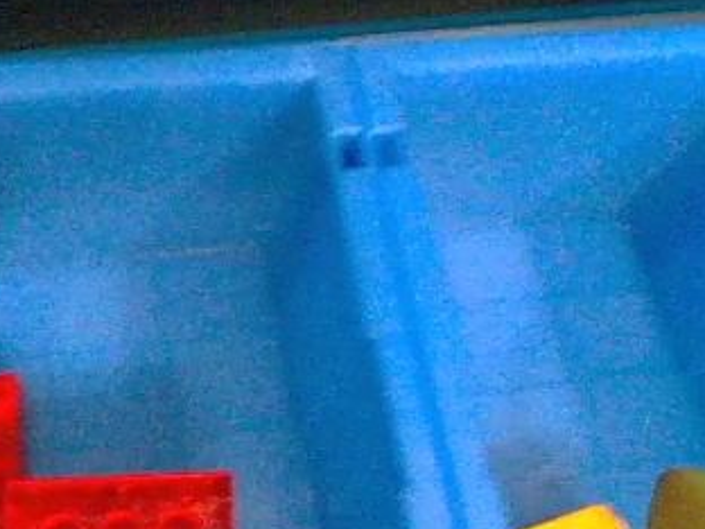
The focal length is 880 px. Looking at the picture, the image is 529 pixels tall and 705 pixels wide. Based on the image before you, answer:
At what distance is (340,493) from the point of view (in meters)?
0.270

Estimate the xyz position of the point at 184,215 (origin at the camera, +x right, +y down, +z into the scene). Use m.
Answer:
(-0.059, -0.017, 0.303)

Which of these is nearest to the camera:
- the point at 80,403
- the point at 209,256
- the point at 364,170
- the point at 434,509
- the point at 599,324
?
the point at 434,509

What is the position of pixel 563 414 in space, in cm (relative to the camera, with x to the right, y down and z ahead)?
(7.8, 5.5, 33.8)

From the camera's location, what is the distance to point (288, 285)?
30.6 cm

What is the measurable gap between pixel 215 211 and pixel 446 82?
0.309 ft

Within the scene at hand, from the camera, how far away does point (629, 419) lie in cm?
34.2

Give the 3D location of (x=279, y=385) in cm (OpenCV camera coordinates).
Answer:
(-2.7, 4.3, 31.9)

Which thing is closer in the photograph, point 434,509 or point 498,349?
point 434,509

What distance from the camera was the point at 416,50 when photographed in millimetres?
257

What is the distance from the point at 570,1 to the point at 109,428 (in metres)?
0.306

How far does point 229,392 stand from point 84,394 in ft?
0.165

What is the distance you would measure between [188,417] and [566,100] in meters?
0.165

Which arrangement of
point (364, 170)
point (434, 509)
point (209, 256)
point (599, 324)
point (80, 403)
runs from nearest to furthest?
1. point (434, 509)
2. point (364, 170)
3. point (80, 403)
4. point (209, 256)
5. point (599, 324)

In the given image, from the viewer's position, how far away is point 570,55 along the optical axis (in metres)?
0.266

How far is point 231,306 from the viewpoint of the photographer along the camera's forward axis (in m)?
0.325

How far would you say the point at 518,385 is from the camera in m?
0.339

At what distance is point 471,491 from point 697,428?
6.83 inches

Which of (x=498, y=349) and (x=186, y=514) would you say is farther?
(x=498, y=349)

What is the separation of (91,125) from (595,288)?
8.34 inches

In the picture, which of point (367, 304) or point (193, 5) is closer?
point (367, 304)

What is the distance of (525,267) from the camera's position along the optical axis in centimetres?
35.7

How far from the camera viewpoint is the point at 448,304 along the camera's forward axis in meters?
0.225
